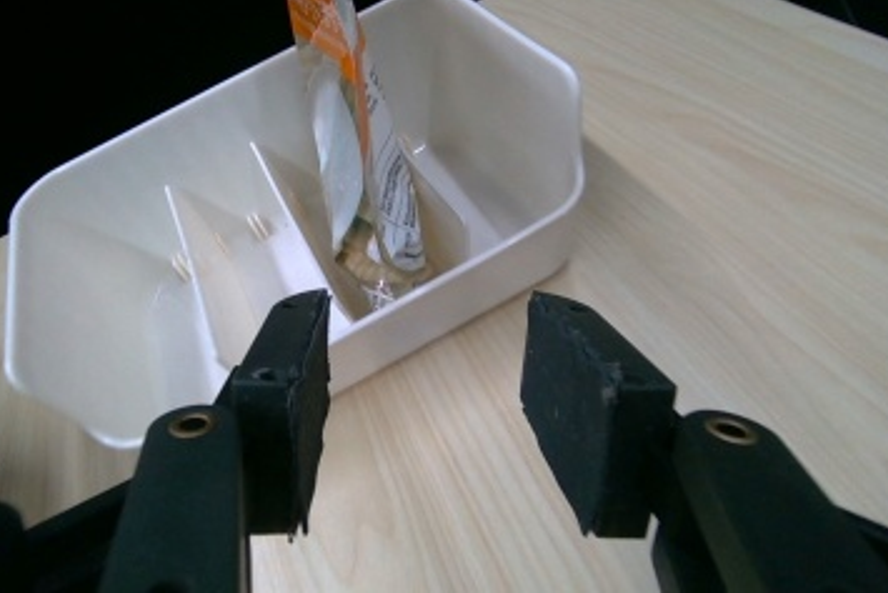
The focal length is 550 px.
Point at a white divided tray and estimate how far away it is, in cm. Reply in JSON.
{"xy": [193, 178], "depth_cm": 30.6}
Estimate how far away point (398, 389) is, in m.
0.25
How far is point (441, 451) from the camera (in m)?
0.22
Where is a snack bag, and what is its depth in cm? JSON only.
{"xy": [366, 168], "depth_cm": 22.6}
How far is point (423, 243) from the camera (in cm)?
25.3
